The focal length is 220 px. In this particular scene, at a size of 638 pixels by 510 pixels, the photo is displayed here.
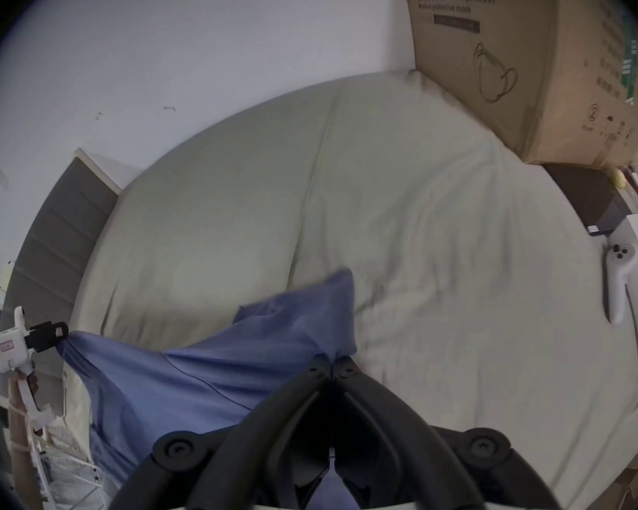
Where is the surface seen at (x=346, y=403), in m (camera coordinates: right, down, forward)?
(0.010, 0.056, 0.071)

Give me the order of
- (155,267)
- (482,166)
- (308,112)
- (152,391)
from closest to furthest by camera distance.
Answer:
(152,391), (482,166), (155,267), (308,112)

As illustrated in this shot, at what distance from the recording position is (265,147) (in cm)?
44.8

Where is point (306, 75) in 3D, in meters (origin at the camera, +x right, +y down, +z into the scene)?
(-0.051, -0.625, 0.607)

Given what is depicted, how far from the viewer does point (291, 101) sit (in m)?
0.57

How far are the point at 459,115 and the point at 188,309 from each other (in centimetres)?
62.8

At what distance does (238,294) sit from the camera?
0.905 ft

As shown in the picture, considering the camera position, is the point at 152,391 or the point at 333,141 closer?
the point at 152,391

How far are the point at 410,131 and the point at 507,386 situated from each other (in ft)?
1.36

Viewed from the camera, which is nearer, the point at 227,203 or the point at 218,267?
the point at 218,267

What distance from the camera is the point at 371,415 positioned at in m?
0.06

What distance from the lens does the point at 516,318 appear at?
0.536 feet

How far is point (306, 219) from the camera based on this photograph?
303mm

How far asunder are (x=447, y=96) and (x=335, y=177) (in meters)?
0.42

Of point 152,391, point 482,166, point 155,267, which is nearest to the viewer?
point 152,391

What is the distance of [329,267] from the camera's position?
256 mm

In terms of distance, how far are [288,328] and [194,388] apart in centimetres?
14.4

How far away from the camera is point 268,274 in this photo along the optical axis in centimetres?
27.7

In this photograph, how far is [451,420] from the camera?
0.14 metres

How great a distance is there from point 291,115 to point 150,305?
54.3 cm

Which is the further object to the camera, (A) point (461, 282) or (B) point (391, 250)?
(B) point (391, 250)

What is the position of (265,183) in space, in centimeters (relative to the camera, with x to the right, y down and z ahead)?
(-9.5, -12.8, 37.5)

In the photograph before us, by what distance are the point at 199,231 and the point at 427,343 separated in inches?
15.53
